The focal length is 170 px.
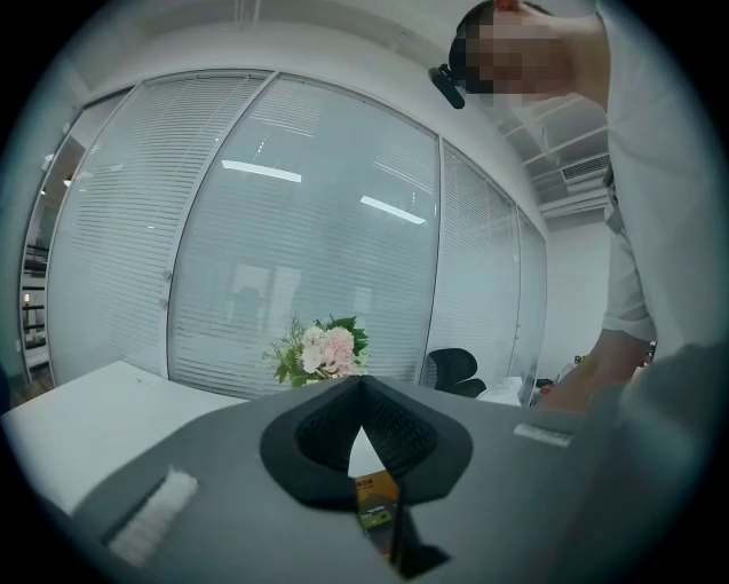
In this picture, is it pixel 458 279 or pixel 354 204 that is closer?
pixel 354 204

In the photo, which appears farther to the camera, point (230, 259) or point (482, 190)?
point (482, 190)

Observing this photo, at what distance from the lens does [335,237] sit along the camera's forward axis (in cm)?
63.2

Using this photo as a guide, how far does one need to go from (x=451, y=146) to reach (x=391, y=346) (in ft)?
4.352

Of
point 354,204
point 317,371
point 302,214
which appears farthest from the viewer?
point 354,204

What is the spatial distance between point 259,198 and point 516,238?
1.850 metres

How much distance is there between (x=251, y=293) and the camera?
52.5cm

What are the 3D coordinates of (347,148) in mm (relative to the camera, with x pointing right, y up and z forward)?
(-78, 647, 643)

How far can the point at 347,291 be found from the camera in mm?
651

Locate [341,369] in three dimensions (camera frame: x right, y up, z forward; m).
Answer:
(-0.038, -0.130, 0.275)

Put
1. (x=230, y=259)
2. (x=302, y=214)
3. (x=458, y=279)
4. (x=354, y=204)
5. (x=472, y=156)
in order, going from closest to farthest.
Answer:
1. (x=230, y=259)
2. (x=302, y=214)
3. (x=354, y=204)
4. (x=458, y=279)
5. (x=472, y=156)

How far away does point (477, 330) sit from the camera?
93.1 cm

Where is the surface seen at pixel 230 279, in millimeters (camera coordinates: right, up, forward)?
(-451, 40, 498)

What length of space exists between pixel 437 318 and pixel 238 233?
2.980 feet

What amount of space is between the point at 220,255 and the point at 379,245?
1.953 ft

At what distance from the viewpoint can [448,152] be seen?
89.1 centimetres

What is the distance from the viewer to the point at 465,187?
3.041 ft

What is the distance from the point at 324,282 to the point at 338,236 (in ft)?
0.599

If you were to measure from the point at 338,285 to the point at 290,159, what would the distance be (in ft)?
1.791

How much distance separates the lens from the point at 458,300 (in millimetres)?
859

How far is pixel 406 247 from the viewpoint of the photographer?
74.6 cm

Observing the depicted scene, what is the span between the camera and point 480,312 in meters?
0.939

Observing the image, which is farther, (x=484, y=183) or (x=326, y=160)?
(x=484, y=183)
